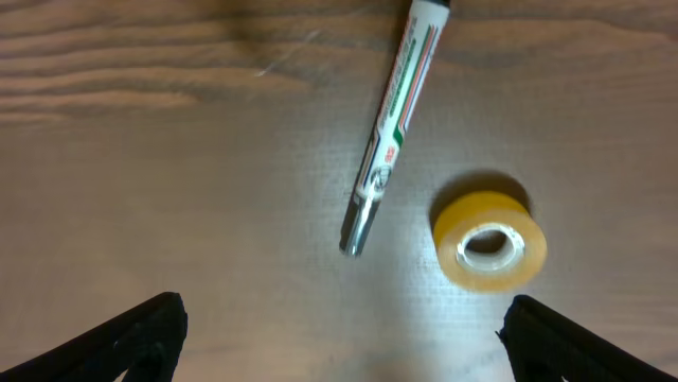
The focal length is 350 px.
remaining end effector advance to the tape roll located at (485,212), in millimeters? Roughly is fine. ~85mm
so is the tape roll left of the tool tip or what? No
